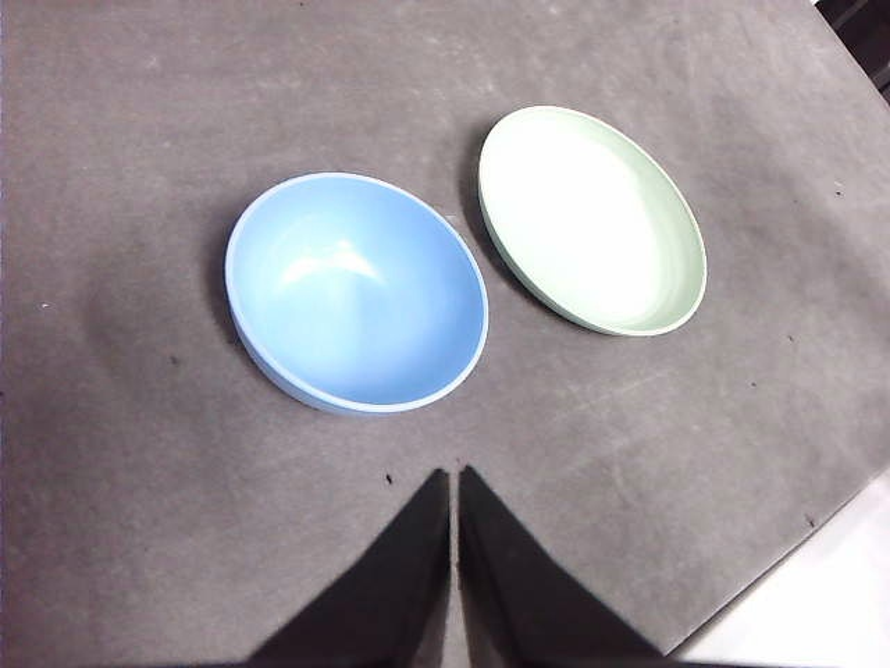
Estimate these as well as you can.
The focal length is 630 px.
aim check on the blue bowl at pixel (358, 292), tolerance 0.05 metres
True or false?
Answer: false
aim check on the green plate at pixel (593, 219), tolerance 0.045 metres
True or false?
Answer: false
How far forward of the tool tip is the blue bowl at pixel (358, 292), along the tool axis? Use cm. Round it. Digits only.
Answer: 25
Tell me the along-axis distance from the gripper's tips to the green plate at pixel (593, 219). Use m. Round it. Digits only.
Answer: 0.40
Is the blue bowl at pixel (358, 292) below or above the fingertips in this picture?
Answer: above
